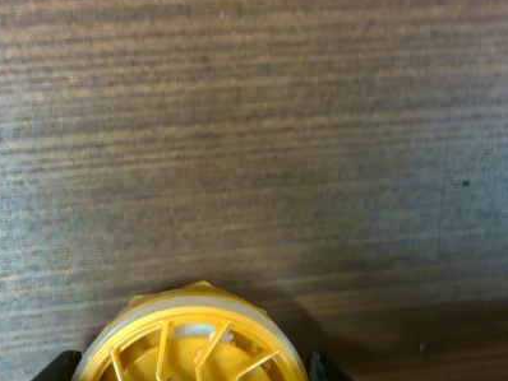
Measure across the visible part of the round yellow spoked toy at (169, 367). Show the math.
Actual span ≈ 4.5 cm
Endpoints: (78, 367), (303, 367)
Span in the image = 303 - 78 = 225 px
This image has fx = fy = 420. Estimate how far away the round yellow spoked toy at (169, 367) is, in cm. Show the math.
Depth = focal length × actual span / span in the image = 420 × 4.5 / 225 = 8.4 cm
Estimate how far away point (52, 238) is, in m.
0.101
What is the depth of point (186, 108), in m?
0.101
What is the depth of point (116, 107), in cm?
10.0
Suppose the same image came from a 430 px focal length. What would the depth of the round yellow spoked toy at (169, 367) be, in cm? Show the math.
Depth = focal length × actual span / span in the image = 430 × 4.5 / 225 = 8.6 cm
